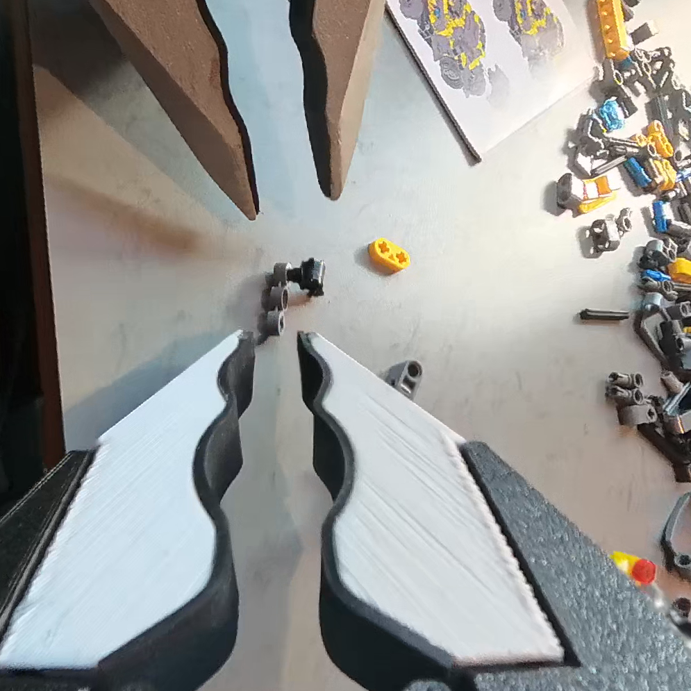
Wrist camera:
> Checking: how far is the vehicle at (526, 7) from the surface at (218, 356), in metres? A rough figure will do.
0.26m
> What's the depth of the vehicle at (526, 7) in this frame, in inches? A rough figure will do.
12in
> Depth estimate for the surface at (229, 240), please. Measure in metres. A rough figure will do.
0.17m
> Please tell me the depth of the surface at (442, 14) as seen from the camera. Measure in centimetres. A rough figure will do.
25cm
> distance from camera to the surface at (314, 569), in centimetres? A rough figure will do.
16cm
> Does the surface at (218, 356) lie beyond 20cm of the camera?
no
